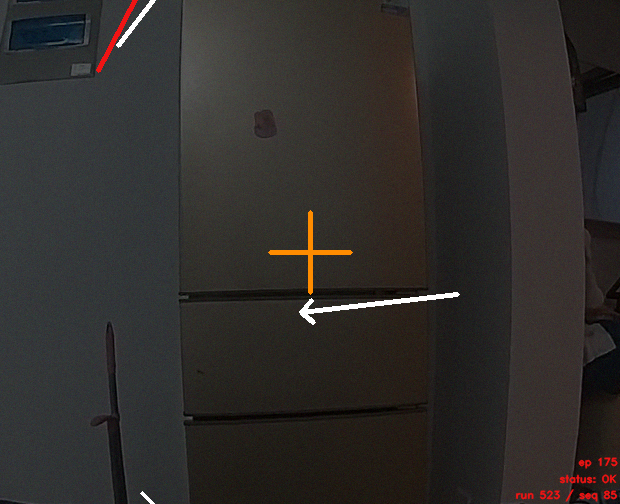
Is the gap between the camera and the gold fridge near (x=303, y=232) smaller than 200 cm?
yes
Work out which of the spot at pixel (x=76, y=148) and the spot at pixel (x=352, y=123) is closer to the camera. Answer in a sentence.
I'd say the spot at pixel (x=352, y=123).
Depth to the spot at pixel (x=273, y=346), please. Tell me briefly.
Estimated at 112.3 cm.
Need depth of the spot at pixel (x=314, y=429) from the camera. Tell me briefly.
Roughly 112.0 cm from the viewpoint.
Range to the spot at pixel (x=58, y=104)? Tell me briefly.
156.6 cm from the camera.
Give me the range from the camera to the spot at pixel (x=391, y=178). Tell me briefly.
120.4 cm.
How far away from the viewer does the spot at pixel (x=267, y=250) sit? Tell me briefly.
Roughly 113.8 cm from the viewpoint.
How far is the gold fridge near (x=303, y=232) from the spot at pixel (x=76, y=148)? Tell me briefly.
About 83.6 cm.
